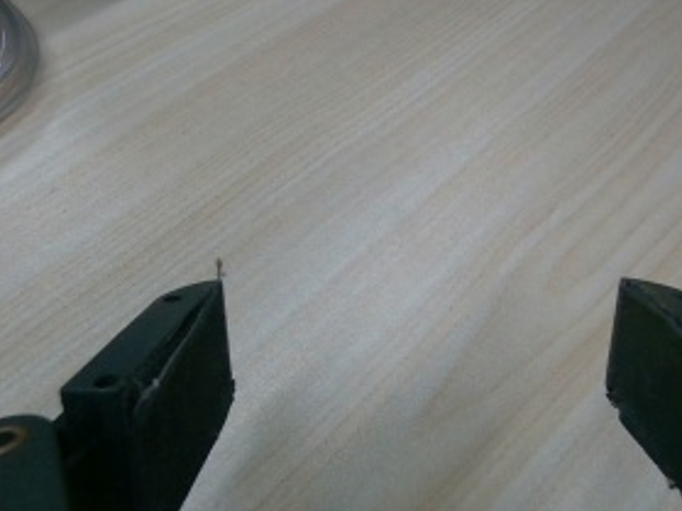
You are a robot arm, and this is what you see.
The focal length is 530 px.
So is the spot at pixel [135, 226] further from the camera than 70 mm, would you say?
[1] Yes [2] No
1
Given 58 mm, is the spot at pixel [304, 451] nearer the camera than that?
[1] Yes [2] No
2
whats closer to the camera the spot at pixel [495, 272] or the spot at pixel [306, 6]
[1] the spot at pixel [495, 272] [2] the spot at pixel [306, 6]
1
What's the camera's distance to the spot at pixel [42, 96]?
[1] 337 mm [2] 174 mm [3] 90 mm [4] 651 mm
2
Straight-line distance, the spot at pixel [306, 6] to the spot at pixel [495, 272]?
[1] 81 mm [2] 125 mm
2
